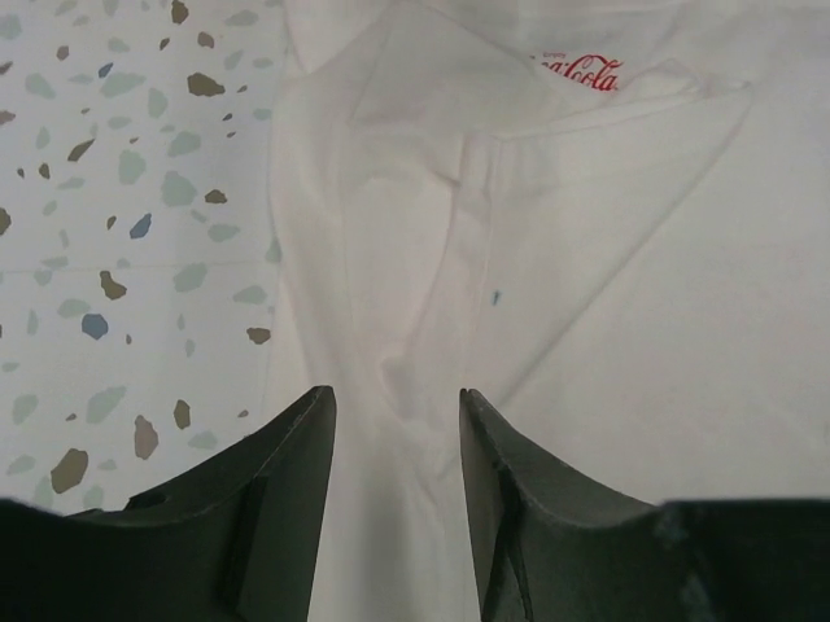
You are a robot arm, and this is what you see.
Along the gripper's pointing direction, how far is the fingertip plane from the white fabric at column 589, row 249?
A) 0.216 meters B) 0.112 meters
B)
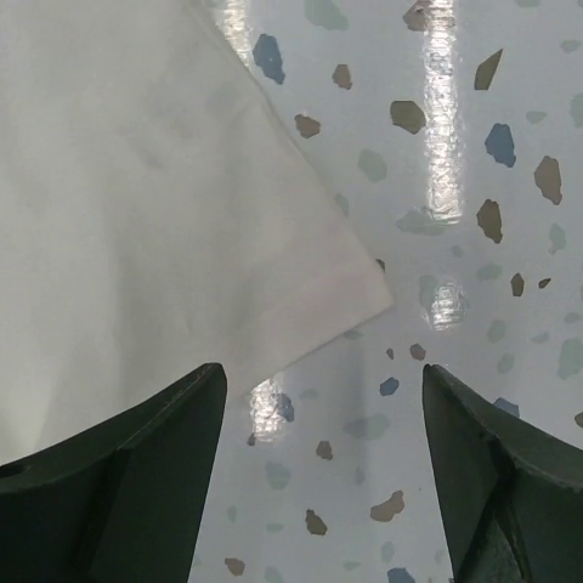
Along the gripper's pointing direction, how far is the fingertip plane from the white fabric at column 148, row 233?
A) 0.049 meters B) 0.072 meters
B)
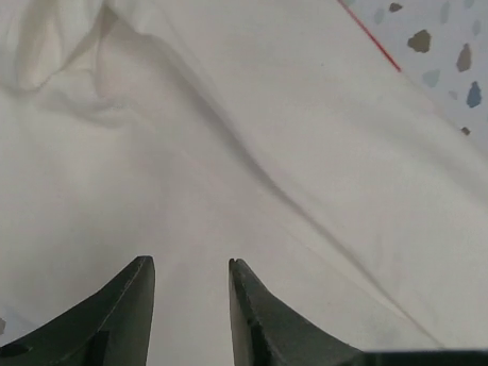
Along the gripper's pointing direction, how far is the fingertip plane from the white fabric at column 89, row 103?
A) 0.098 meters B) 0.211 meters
A)
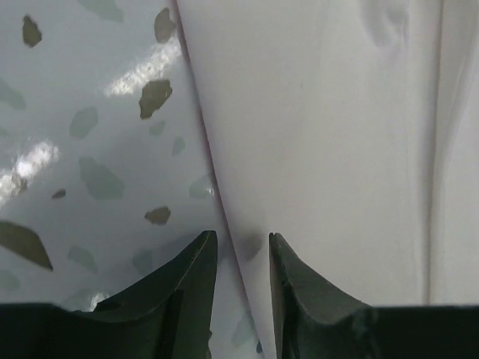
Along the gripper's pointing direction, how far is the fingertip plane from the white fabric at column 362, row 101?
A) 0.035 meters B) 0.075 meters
B)
